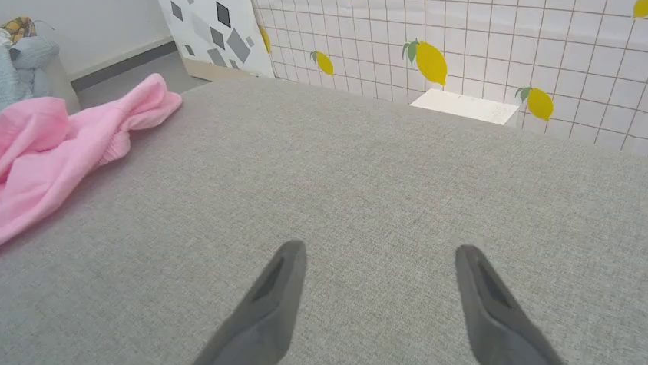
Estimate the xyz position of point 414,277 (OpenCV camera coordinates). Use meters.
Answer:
(0.045, 0.048, 0.183)

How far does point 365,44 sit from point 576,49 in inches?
17.99

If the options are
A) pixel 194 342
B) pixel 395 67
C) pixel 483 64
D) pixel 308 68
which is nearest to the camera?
pixel 194 342

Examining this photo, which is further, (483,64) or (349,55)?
(349,55)

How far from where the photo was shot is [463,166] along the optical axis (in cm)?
25.7

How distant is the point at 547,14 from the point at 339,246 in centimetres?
63.8

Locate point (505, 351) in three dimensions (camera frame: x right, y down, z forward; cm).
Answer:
(3.6, 3.4, 7.0)

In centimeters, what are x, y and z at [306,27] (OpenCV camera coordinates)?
(-4.2, -39.5, 101.6)

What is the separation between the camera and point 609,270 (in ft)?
0.541

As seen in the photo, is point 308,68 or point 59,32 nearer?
point 308,68

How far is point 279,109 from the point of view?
390 millimetres

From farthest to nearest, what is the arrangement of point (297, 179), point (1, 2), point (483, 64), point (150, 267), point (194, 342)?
point (1, 2) → point (483, 64) → point (297, 179) → point (150, 267) → point (194, 342)

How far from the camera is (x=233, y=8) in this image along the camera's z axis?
3.824 ft

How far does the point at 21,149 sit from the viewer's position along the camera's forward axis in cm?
31.5

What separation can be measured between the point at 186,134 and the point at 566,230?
32.6 cm

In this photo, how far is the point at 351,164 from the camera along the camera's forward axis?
27.8 centimetres

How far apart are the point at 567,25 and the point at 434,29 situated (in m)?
0.250

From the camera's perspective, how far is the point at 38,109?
1.092 ft

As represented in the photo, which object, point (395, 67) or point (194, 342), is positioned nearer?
point (194, 342)

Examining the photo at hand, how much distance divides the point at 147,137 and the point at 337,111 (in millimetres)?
186

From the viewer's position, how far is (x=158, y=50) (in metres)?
1.833

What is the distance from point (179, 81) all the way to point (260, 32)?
1.773 ft

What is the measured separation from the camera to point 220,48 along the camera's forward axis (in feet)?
4.337
